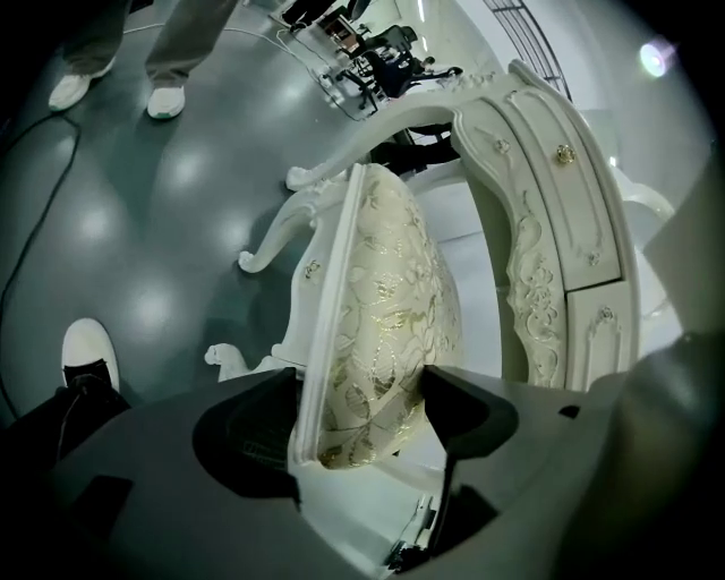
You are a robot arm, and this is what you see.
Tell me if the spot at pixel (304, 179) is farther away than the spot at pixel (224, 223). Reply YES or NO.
YES
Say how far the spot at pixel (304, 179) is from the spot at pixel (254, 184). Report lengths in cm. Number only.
17.8
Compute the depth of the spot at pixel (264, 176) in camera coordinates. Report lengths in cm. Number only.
51.0
